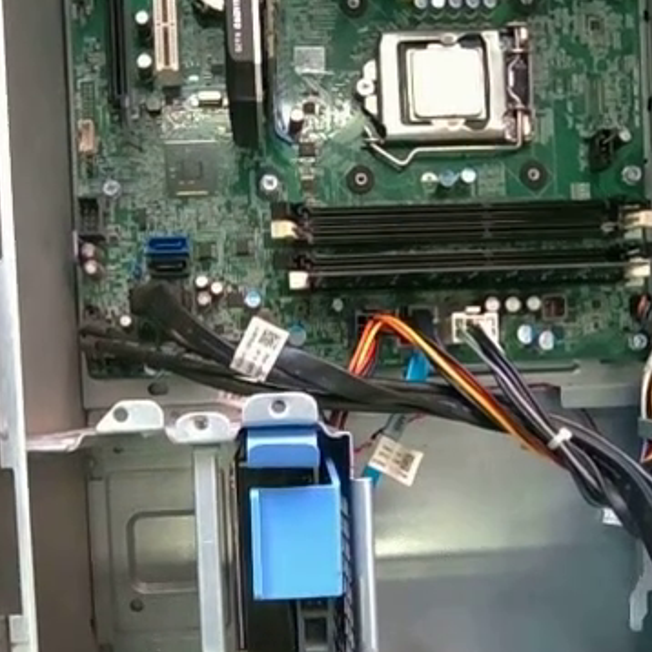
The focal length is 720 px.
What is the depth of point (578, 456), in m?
0.256
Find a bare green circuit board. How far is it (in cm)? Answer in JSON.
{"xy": [159, 168], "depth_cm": 30.2}
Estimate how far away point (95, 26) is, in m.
0.300
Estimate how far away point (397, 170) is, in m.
0.306
